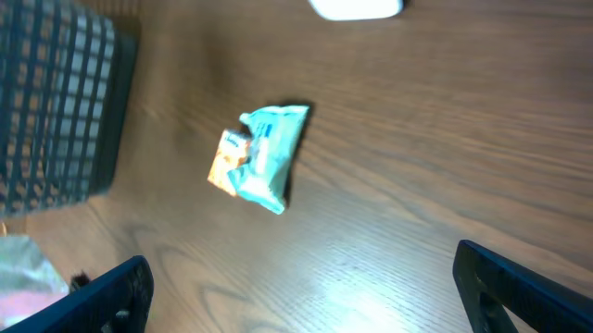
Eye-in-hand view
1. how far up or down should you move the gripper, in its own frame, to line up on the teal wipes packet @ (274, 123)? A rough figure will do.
3 cm down.
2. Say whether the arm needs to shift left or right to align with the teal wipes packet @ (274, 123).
Left.
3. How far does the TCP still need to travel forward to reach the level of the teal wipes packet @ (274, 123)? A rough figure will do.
26 cm.
